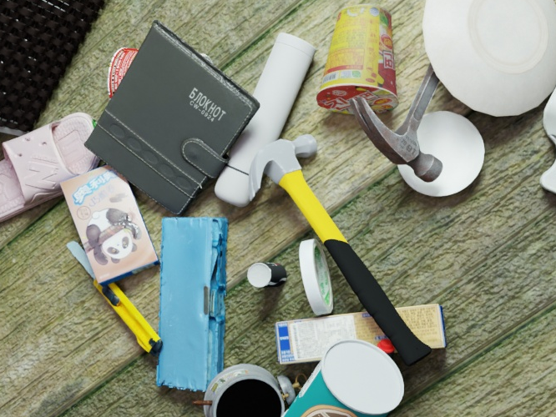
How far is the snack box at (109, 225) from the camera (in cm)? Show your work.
Edge pixels: (89, 171), (128, 274)
Actual span across the view: about 15.1 cm
Span in the image = sqrt((128 - 89)^2 + (274 - 171)^2) = 110 px
Focal length: about 770 px
Depth = focal length * actual span / span in the image = 770 * 15.1 / 110 = 105.7 cm
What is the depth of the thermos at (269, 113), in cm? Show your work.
Edge pixels: (299, 37), (228, 203)
Actual span across the view: about 23.2 cm
Span in the image = sqrt((299 - 228)^2 + (203 - 37)^2) = 181 px
Depth = focal length * actual span / span in the image = 770 * 23.2 / 181 = 98.7 cm
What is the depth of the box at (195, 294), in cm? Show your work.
Edge pixels: (194, 216), (189, 390)
Actual span across the view: about 23.1 cm
Span in the image = sqrt((194 - 189)^2 + (390 - 216)^2) = 174 px
Depth = focal length * actual span / span in the image = 770 * 23.1 / 174 = 102.2 cm
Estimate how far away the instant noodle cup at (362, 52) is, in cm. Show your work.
Edge pixels: (348, 6), (348, 112)
Actual span across the view: about 13.0 cm
Span in the image = 112 - 6 = 106 px
Depth = focal length * actual span / span in the image = 770 * 13.0 / 106 = 94.4 cm
